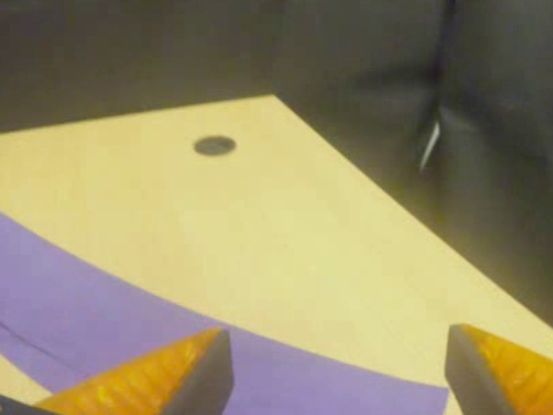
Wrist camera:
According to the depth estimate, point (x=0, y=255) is 32.8 cm from the camera.
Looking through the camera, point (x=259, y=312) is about 29.5 cm away.
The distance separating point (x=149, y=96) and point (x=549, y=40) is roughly 54.0 cm.
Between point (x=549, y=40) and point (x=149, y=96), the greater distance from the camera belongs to point (x=149, y=96).
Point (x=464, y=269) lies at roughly 32.0 cm from the camera.
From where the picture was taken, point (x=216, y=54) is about 59.3 cm away.
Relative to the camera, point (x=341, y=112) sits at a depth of 65.3 cm.
